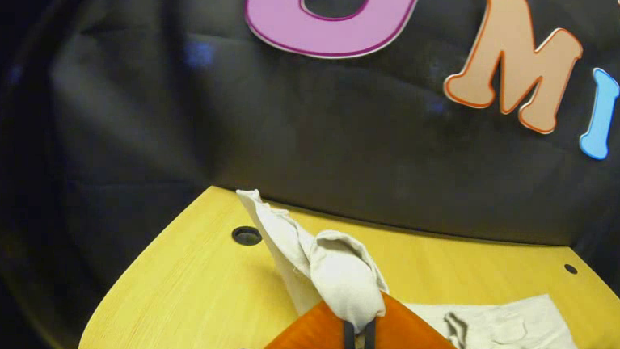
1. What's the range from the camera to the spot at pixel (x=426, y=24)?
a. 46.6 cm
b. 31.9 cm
b
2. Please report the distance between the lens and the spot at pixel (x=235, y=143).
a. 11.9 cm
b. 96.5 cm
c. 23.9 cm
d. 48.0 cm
d
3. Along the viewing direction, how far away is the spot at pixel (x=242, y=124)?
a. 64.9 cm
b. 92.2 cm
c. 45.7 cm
c
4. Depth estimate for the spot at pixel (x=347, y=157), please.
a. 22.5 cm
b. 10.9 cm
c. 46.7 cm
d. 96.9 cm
c
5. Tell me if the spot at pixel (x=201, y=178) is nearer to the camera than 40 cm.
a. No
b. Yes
a
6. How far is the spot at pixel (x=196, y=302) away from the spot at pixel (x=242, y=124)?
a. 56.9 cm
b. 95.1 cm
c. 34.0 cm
c
